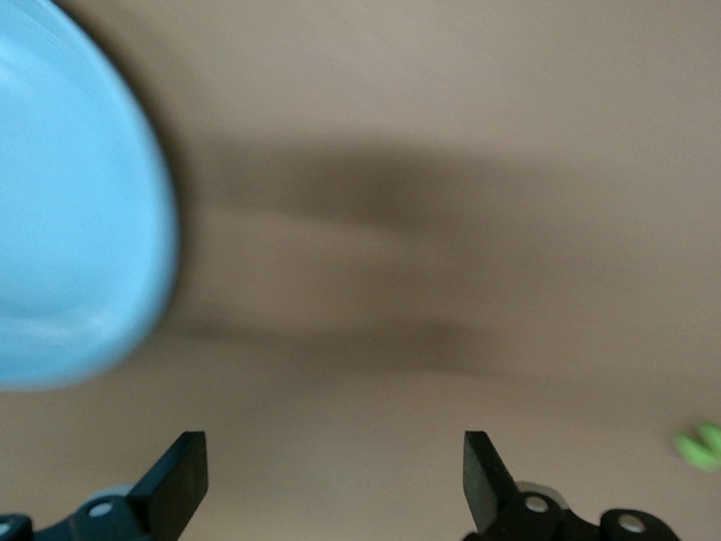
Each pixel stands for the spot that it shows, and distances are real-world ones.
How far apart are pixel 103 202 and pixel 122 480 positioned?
0.611 feet

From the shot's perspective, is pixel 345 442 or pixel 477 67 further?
pixel 345 442

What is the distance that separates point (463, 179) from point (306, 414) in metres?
0.158

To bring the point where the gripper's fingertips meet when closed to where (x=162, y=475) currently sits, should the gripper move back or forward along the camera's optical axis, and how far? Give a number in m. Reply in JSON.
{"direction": "back", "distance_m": 0.044}

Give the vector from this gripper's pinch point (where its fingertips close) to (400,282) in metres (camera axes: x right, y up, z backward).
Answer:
(0.029, 0.059, -0.059)

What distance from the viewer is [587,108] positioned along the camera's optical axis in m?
0.189

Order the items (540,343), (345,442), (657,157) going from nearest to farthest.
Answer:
(657,157) → (540,343) → (345,442)

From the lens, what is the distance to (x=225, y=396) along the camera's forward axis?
0.253 m

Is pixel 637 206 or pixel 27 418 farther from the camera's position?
pixel 27 418

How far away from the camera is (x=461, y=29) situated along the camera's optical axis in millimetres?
180

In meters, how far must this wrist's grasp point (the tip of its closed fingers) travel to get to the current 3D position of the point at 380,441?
0.106

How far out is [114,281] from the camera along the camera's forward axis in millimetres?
218

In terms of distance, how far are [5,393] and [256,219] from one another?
0.193 meters

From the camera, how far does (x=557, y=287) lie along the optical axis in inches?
8.72

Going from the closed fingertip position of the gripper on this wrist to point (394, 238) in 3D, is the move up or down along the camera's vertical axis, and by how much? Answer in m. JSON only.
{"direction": "up", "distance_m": 0.080}

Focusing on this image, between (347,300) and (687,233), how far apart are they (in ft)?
0.555

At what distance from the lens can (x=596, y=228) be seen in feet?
0.686

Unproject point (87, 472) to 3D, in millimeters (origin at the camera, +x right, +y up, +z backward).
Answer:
(-178, -127, -279)

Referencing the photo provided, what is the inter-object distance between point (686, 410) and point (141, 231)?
30.7 centimetres

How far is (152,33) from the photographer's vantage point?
0.183m

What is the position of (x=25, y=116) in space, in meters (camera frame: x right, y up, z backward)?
(-0.151, 0.071, -0.194)

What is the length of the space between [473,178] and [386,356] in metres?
0.105

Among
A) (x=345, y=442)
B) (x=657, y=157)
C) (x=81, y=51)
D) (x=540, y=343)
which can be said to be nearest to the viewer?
(x=81, y=51)

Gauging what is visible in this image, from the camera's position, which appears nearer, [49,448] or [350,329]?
[350,329]

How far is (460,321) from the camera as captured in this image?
0.231 m

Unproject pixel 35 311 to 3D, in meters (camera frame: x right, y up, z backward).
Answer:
(-0.174, -0.019, -0.230)

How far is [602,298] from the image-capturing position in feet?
0.731
